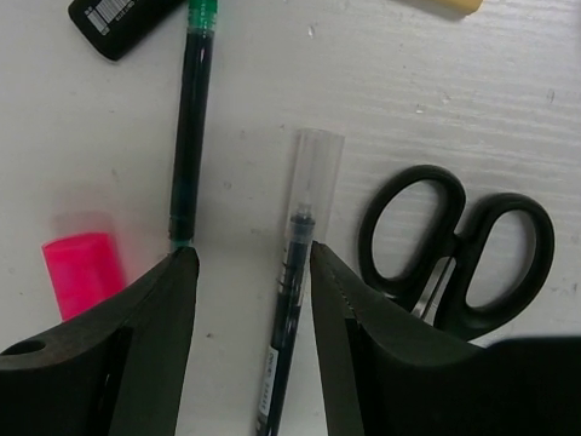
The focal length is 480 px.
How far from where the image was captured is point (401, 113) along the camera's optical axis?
0.532 feet

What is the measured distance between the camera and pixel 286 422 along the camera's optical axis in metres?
0.201

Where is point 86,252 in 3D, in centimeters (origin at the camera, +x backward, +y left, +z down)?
(-17.1, 7.4, 1.2)

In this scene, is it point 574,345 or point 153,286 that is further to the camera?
point 153,286

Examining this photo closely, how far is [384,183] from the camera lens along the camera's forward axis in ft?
0.556

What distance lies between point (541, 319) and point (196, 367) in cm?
13.4

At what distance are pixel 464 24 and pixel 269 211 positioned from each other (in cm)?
9.0

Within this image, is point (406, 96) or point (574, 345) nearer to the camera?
point (574, 345)

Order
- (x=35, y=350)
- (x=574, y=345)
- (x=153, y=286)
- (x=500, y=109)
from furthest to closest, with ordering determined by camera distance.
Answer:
(x=500, y=109) → (x=153, y=286) → (x=35, y=350) → (x=574, y=345)

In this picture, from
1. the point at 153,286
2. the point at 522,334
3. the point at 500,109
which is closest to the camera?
the point at 153,286

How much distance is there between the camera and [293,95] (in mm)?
163

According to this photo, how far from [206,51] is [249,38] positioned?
16 millimetres

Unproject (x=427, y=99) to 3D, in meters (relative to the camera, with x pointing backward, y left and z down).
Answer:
(-0.160, -0.046, -0.040)

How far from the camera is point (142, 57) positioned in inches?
6.43

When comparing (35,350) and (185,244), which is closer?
(35,350)

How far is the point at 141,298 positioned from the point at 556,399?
0.082 metres

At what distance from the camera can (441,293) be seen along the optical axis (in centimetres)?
17.6

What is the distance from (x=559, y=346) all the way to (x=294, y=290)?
0.146 meters

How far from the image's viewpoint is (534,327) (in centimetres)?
18.0

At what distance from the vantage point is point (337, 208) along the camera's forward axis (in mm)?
173

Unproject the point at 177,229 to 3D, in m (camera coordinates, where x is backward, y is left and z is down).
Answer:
(-0.174, 0.042, 0.004)

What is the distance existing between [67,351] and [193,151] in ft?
0.350

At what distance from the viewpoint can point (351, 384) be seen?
0.071 m
